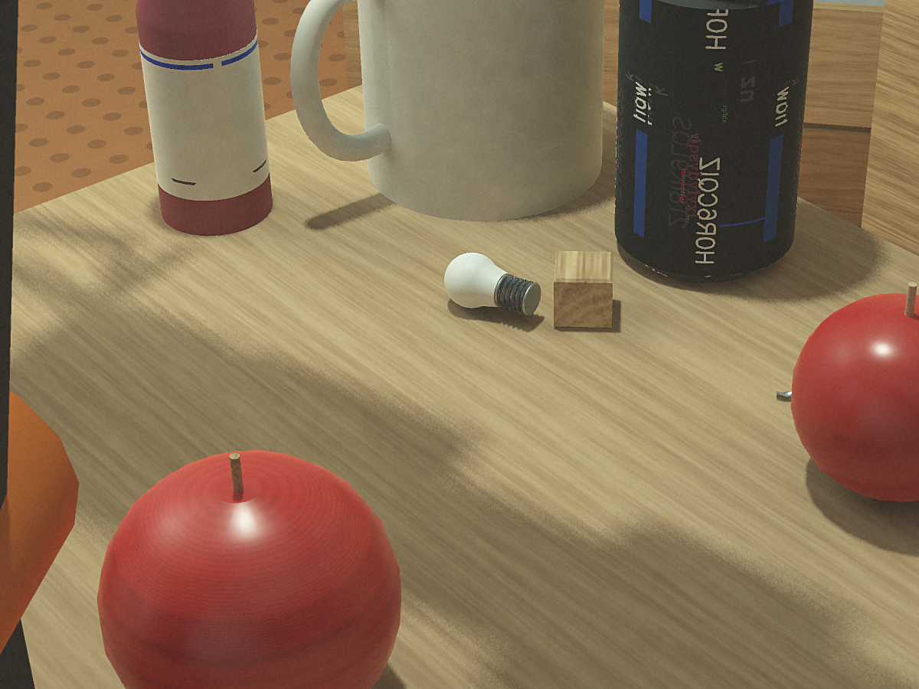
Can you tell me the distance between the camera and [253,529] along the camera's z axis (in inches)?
18.07

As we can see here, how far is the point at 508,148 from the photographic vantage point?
2.293 feet

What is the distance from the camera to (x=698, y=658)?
51.7 cm

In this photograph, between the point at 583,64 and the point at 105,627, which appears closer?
the point at 105,627

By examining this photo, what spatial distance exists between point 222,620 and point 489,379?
0.20 metres

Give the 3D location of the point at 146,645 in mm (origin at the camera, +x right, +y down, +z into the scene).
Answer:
(-75, 72, 458)

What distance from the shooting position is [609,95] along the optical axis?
1636 mm

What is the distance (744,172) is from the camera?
645mm

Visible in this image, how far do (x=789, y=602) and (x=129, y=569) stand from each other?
7.36 inches

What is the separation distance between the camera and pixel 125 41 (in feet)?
7.71

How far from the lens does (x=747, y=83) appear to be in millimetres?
626

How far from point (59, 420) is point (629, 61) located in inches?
8.74

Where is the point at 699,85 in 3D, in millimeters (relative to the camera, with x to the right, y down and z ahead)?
(78, -85, 627)

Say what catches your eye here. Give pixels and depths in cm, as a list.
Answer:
- mug [466, 102]: 68.8 cm
- block [583, 289]: 64.4 cm

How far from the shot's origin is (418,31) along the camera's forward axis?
2.227 ft

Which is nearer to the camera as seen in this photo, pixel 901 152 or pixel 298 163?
pixel 298 163

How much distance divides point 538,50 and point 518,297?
0.10m

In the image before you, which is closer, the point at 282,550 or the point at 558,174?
the point at 282,550
